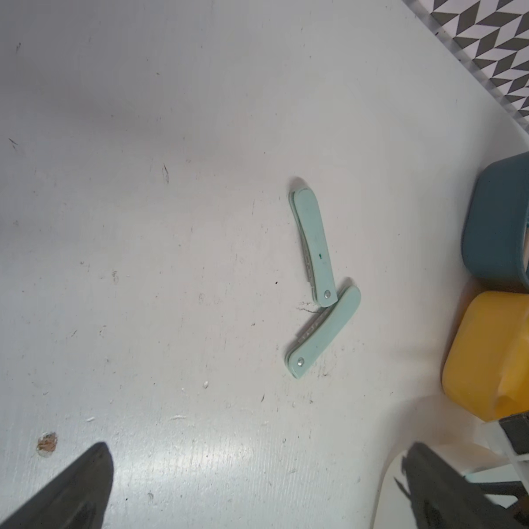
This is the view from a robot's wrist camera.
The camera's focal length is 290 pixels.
<question>Where do I need to move, side to side and up and down, to be pointing at the pale mint fruit knife near 304,203? Give it in centimetres. Just the number. Count right and up as positive.</question>
<answer>4.8, 3.4</answer>
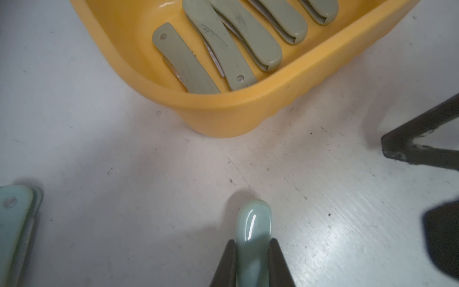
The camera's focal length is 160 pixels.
<question>Where do I need to move, side to side and up and down, to be pointing at the glossy yellow tub near 362,27? Give it in centimetres. Just the number. Use signs: + is right and up.</question>
<answer>5.4, 10.4</answer>
